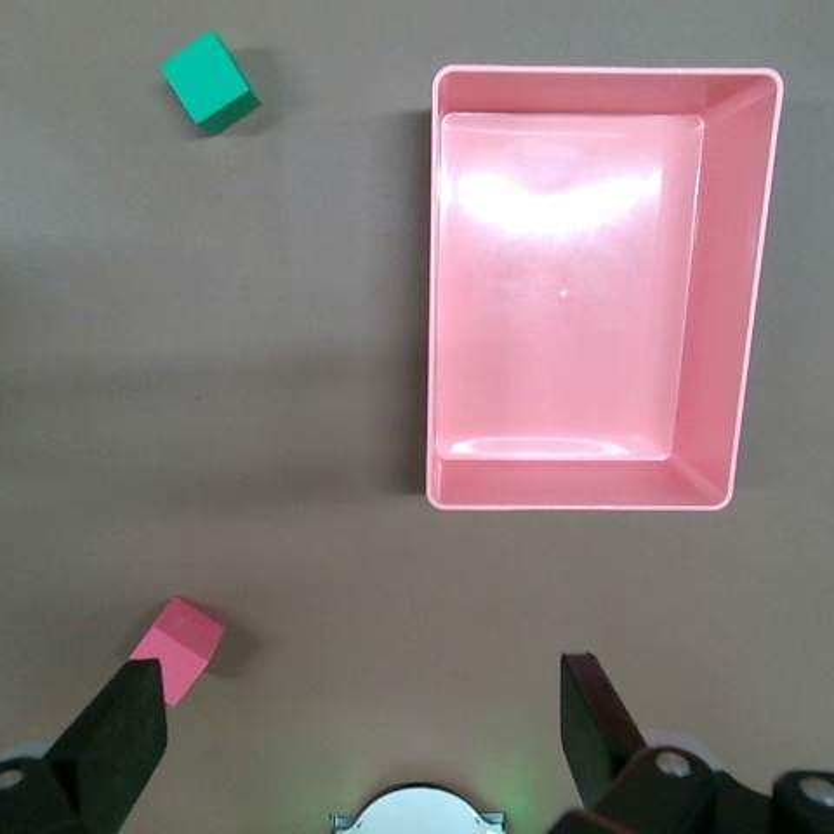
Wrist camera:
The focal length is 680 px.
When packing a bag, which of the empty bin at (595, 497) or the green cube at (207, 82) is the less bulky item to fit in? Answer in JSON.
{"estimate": "the green cube"}

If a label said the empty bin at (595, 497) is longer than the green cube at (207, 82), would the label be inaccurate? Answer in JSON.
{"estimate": "no"}

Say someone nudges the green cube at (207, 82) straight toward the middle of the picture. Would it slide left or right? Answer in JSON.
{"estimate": "right"}

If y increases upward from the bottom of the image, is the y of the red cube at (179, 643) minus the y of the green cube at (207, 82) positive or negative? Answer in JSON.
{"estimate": "negative"}

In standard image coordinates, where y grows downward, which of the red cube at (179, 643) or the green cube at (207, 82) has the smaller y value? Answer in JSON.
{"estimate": "the green cube"}

